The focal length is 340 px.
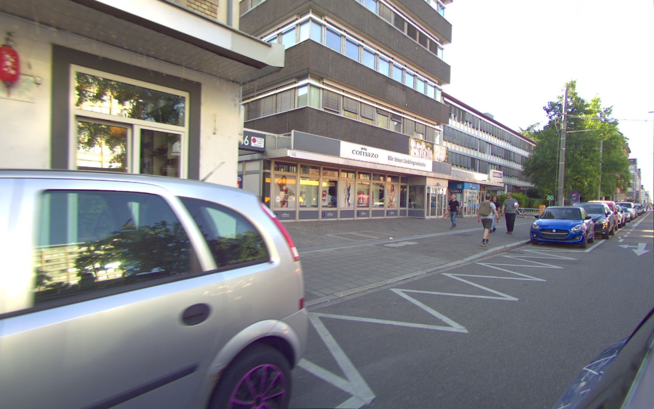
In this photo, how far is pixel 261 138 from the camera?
14.5m

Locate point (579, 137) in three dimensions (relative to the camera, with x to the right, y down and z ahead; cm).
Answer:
(2806, -660, 3697)

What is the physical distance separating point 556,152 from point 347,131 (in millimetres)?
31064

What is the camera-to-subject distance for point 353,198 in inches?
753

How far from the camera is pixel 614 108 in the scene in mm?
49001

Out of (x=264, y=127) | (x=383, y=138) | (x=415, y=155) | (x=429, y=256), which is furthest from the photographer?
(x=415, y=155)

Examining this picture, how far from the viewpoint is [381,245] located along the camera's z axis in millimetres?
10324

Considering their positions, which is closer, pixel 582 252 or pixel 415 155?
pixel 582 252

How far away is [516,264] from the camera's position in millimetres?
8356

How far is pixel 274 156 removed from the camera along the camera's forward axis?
46.7 feet

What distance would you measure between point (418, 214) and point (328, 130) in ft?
31.9

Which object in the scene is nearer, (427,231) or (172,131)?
(172,131)

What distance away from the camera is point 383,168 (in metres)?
18.9

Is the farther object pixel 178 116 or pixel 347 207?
pixel 347 207

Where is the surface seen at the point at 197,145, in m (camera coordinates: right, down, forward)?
(-2.30, -0.98, 6.21)

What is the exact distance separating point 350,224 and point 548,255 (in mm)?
8104

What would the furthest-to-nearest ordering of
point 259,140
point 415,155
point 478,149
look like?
point 478,149, point 415,155, point 259,140

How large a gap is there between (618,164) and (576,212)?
4676 centimetres

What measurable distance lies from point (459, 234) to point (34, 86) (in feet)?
45.7

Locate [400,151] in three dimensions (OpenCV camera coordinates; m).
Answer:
(4.85, -2.96, 21.01)

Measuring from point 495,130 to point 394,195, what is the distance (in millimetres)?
49060

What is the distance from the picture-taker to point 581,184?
39.2 m

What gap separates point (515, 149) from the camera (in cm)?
6971
